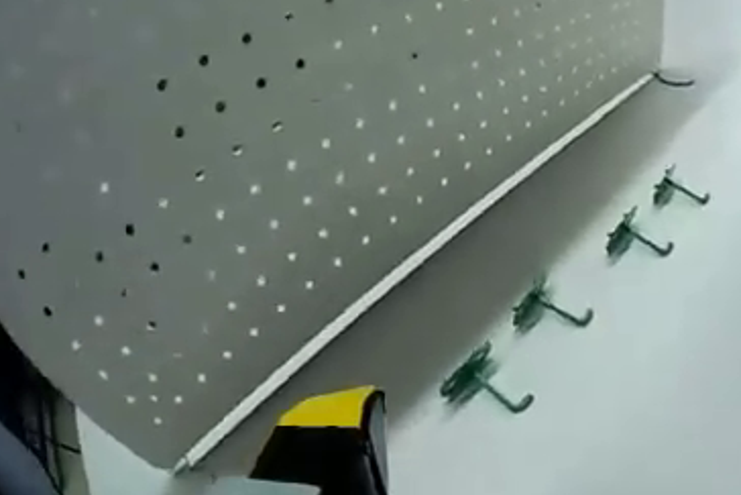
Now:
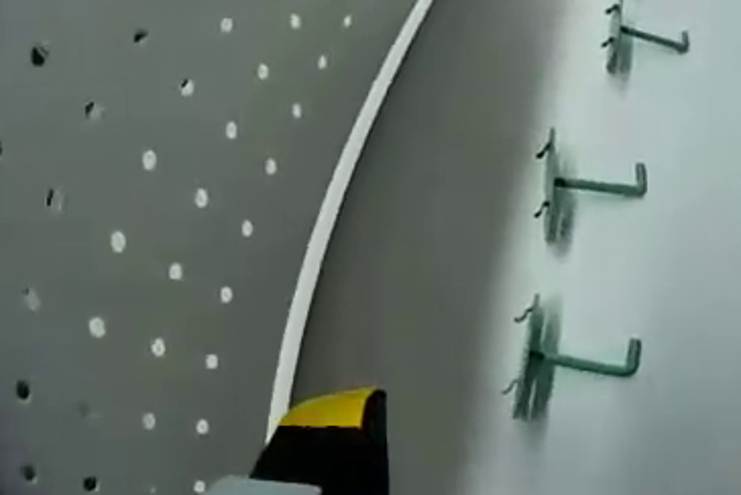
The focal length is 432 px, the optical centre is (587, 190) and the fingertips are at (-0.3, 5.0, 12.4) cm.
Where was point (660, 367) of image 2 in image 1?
[539, 417]
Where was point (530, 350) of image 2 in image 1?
[472, 368]
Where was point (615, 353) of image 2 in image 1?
[515, 396]
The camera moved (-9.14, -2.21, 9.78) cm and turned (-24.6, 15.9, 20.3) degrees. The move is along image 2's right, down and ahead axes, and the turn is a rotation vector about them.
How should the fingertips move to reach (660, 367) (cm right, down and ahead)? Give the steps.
Match in image 1: (539, 417)
Lens distortion: large, but it has little effect on this depth
Without the rotation = (539, 417) rotated by (24.6, -15.9, -20.3) degrees = (472, 244)
Disparity in x = 472 - 660 = -188 px
Pixels from centre = 472 - 587 = -115 px
Depth = (focal length * move right - pixels from centre * move ahead) / disparity = (432 * (-9.14) - (-115) * 9.78) / (-188) = (-3948.48 - (-1124.7)) / (-188) = -2823.78 / (-188) = 15.0 cm
Right of the camera ≈ 2.7 cm
Down from the camera ≈ 6.7 cm
Offset = (right, down, depth) - fingertips = (2.7, 6.7, 15.0) - (-0.3, 5.0, 12.4) = (3.0, 1.7, 2.6) cm
Between the fingers? no
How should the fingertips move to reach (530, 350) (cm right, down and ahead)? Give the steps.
Match in image 1: (472, 368)
Lens distortion: large, but it has little effect on this depth
Without the rotation = (472, 368) rotated by (24.6, -15.9, -20.3) degrees = (390, 233)
Disparity in x = 390 - 530 = -140 px
Pixels from centre = 390 - 587 = -197 px
Depth = (focal length * move right - pixels from centre * move ahead) / disparity = (432 * (-9.14) - (-197) * 9.78) / (-140) = (-3948.48 - (-1926.66)) / (-140) = -2021.82 / (-140) = 14.4 cm
Right of the camera ≈ -2.0 cm
Down from the camera ≈ 5.6 cm
Offset = (right, down, depth) - fingertips = (-2.0, 5.6, 14.4) - (-0.3, 5.0, 12.4) = (-1.7, 0.6, 2.0) cm
Between the fingers? no
